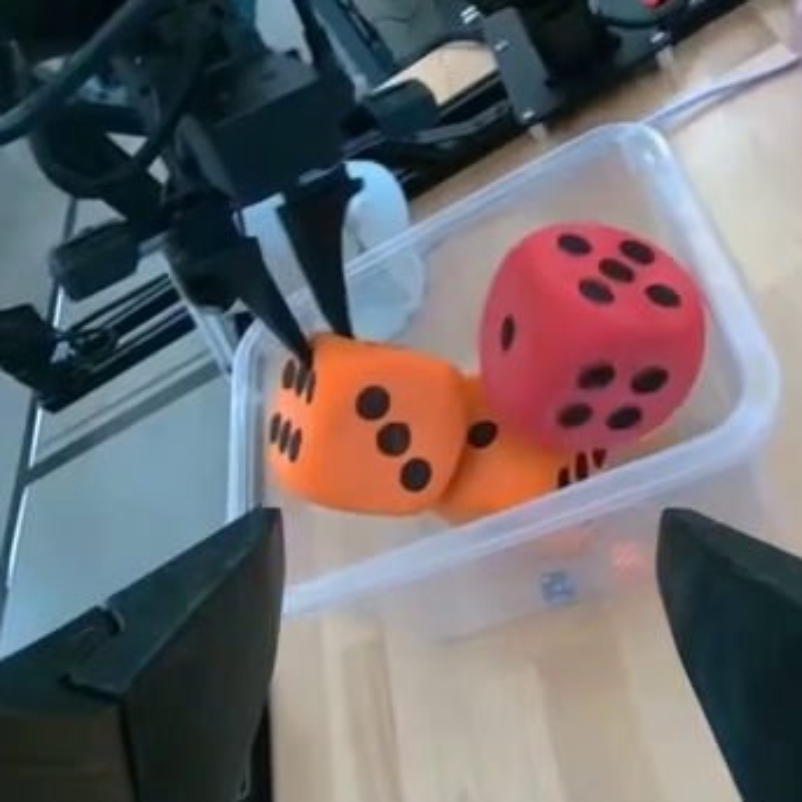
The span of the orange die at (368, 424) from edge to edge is 9.9cm.
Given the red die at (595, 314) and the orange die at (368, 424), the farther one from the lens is the orange die.
